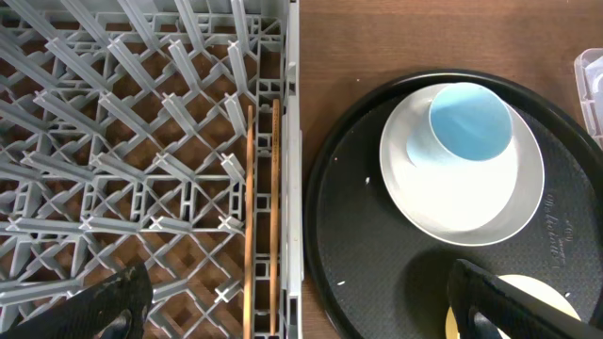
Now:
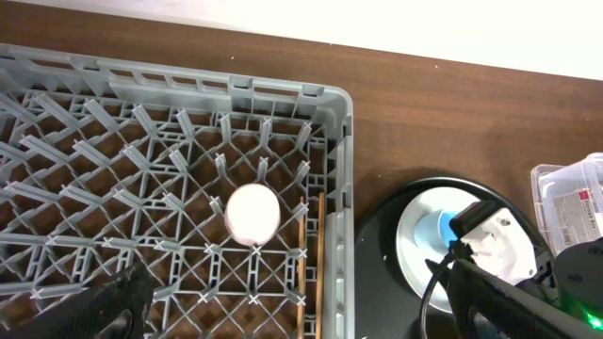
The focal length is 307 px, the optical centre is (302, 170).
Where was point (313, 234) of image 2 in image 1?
[265, 152]
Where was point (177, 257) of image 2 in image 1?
[90, 189]
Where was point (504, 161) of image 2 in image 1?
[534, 51]
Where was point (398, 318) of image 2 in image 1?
[387, 257]
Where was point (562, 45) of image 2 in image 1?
out of view
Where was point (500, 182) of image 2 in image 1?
[531, 78]
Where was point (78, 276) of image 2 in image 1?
out of view
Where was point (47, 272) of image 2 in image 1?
out of view
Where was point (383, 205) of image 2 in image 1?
[364, 114]
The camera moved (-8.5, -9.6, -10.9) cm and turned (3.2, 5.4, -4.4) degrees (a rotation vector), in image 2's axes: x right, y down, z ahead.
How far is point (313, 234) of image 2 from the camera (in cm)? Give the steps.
Same point in image 1: (265, 152)
Lens distortion: small
With the camera's turn undone = (265, 152) rotated by (-3.2, -5.4, 4.4) degrees = (236, 165)
Disparity in x = 236 − 313 = -77 px
Pixels from centre = 236 − 302 = -66 px
Depth = (focal length × move right − pixels from centre × move ahead) ÷ disparity = (307 × (-8.5) − (-66) × (-10.9)) ÷ (-77) = (-2609.5 − 719.4) ÷ (-77) = -3328.9 ÷ (-77) = 43.2 cm
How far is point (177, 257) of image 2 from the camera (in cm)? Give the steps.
Same point in image 1: (90, 189)
Lens distortion: small
With the camera's turn undone = (90, 189) rotated by (-3.2, -5.4, 4.4) degrees = (42, 190)
Disparity in x = 42 − 177 = -135 px
Pixels from centre = 42 − 302 = -260 px
Depth = (focal length × move right − pixels from centre × move ahead) ÷ disparity = (307 × (-8.5) − (-260) × (-10.9)) ÷ (-135) = (-2609.5 − 2834) ÷ (-135) = -5443.5 ÷ (-135) = 40.3 cm
